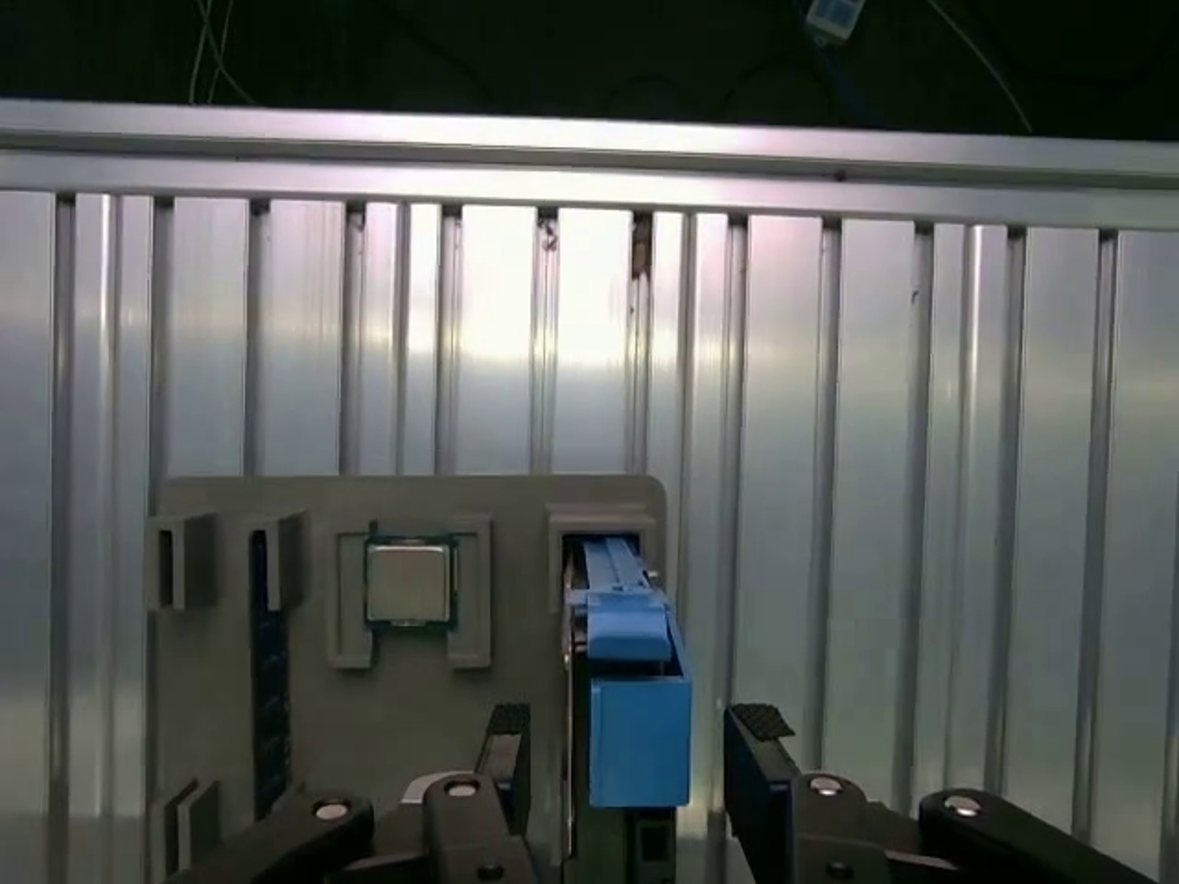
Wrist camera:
### Is the small square silver chip more than 1 centimetre in width?
Yes.

### How far from the camera would you say the small square silver chip is? Give it in centimeters. Roughly is fine.
29

